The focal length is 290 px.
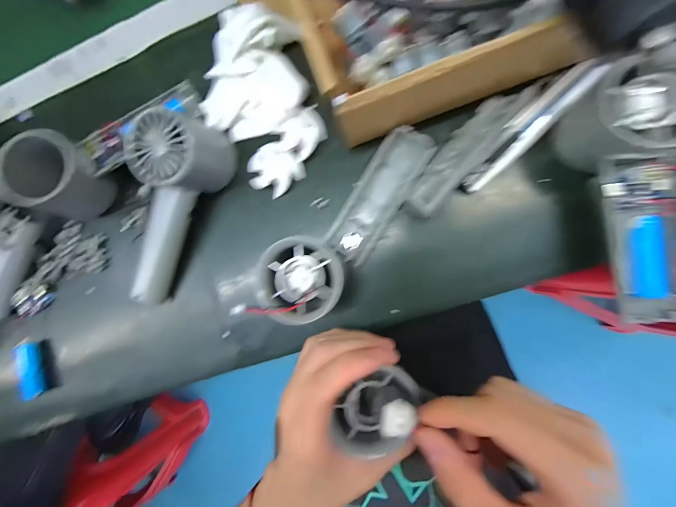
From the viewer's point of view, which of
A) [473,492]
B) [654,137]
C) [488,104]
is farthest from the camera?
[488,104]

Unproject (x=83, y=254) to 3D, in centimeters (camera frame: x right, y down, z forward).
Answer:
(-24.2, 0.1, 27.5)

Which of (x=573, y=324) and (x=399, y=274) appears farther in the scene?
(x=573, y=324)

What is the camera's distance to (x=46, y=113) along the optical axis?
0.29 m

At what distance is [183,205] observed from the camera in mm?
238

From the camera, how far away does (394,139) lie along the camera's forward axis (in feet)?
0.73

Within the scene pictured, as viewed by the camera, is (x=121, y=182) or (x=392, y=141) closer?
(x=392, y=141)

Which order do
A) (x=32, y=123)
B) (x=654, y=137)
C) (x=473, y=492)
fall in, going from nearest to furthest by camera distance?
(x=473, y=492), (x=654, y=137), (x=32, y=123)

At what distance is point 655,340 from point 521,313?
36.9 cm

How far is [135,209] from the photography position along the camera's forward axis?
27.0 cm

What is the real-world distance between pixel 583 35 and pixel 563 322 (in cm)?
110.7

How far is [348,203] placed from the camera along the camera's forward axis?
9.02 inches

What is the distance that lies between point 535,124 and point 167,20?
0.34 m

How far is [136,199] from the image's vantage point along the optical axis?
27.1cm

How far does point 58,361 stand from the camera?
0.939 feet

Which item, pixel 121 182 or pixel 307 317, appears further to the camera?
pixel 121 182

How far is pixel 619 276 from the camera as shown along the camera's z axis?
7.24 inches

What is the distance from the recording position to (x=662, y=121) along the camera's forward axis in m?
0.17

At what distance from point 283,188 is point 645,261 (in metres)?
0.25

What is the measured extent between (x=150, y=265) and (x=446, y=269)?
25.5 cm

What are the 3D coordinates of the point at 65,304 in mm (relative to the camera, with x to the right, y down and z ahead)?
(-268, 51, 285)

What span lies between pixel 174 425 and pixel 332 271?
1.04 metres

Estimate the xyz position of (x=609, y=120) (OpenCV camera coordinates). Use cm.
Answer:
(16.0, -7.8, 17.0)
